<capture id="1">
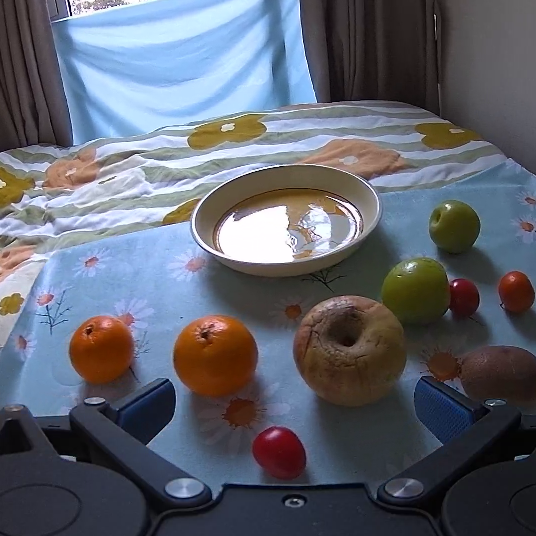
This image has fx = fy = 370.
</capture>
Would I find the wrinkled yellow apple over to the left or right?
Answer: right
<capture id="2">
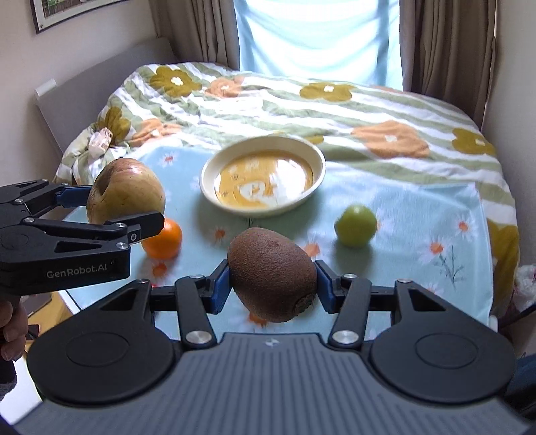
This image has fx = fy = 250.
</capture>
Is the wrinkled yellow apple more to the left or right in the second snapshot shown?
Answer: left
